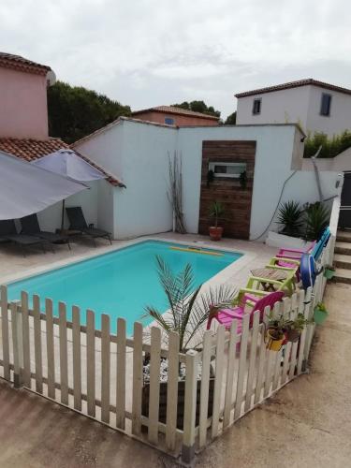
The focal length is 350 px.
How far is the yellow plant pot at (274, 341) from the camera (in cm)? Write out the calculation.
Edge pixels: (274, 329), (274, 351)
Physical size ≈ 23.8 cm
Size in pixels = 351 - 329 = 22 px
Depth = focal length * physical size / size in pixels = 350 * 23.8 / 22 = 378.6 cm
